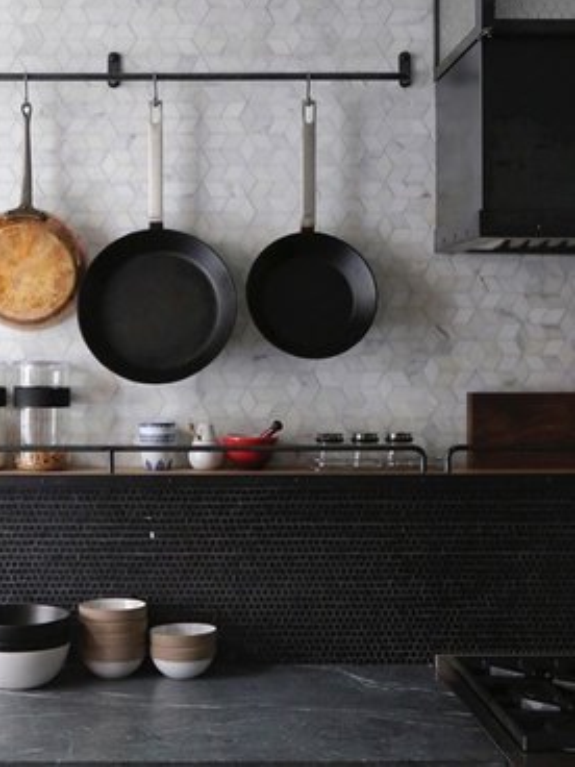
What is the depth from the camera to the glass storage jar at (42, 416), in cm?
302.5
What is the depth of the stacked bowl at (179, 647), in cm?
277.9
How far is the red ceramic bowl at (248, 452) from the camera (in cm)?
298.4
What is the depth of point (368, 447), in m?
3.02
